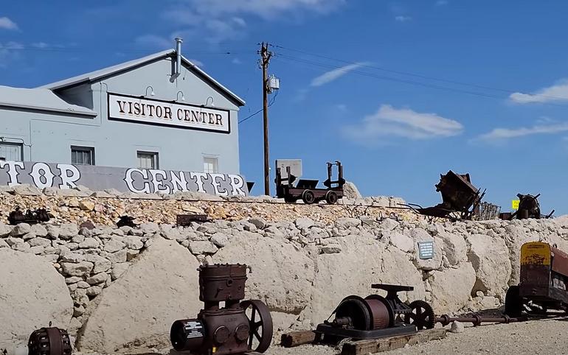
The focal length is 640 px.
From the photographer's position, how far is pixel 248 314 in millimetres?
8477

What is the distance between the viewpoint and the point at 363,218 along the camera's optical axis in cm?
1166

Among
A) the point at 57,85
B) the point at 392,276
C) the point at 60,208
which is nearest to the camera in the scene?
the point at 392,276

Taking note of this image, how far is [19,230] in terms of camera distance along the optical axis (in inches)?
293

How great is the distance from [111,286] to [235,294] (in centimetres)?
166

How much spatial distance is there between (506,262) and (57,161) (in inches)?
592

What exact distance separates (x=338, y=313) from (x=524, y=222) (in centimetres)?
754

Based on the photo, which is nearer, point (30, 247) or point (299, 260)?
point (30, 247)

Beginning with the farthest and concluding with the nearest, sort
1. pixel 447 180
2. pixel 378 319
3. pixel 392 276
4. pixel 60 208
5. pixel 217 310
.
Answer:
pixel 447 180, pixel 60 208, pixel 392 276, pixel 378 319, pixel 217 310

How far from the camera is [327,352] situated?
25.5 ft

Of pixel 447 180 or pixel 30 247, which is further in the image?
pixel 447 180

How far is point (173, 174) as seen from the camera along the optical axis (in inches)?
857

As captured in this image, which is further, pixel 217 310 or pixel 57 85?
pixel 57 85

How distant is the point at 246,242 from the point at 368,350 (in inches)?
92.3

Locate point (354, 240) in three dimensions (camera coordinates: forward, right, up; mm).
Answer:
(10234, 1123, -1005)

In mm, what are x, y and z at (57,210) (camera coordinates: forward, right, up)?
(13930, -4919, -712)

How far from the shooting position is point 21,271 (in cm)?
709

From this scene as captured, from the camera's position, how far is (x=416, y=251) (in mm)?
11172

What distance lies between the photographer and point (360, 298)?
834 cm

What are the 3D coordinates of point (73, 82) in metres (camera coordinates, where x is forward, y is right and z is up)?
(23.39, -7.67, 3.48)

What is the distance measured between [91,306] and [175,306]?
3.33 ft

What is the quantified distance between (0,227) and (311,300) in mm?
4269

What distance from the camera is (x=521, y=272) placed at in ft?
35.3
